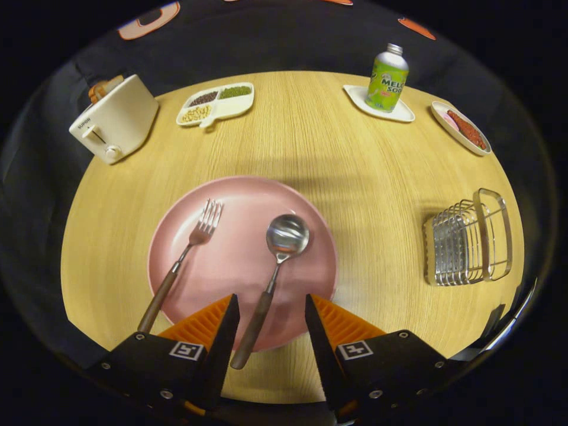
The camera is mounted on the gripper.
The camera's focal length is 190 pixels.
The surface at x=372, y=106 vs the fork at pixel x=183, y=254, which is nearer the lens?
fork at pixel x=183, y=254
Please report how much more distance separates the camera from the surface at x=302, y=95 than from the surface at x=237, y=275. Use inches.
5.2
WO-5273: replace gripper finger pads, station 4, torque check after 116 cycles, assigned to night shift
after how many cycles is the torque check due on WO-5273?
116 cycles
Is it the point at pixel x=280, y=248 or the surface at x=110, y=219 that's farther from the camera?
surface at x=110, y=219
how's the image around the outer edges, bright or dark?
The outer edges and corners are dark, while the middle is well lit.
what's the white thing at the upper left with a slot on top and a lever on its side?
a toaster
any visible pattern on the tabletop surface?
Yes, it has a light wood grain with fine streaks.
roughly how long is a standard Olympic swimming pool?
50 meters
